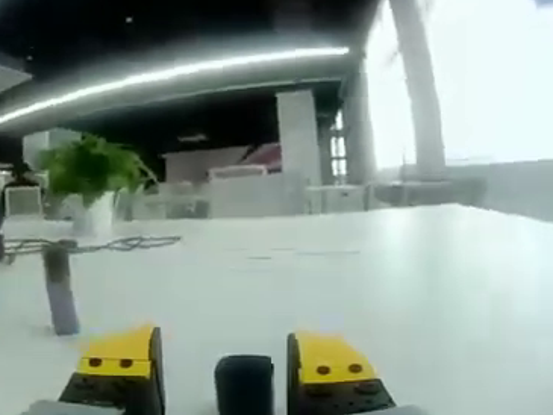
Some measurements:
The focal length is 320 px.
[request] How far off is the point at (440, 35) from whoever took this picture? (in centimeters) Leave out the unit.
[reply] 146.2
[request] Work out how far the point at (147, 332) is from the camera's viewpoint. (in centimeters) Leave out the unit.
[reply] 9.1
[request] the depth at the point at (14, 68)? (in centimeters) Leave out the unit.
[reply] 234.3
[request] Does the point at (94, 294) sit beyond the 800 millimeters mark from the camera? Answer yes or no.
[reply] no
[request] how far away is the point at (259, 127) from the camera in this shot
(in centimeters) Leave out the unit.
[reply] 492.2
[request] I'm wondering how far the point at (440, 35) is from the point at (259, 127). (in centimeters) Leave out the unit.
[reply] 368.0
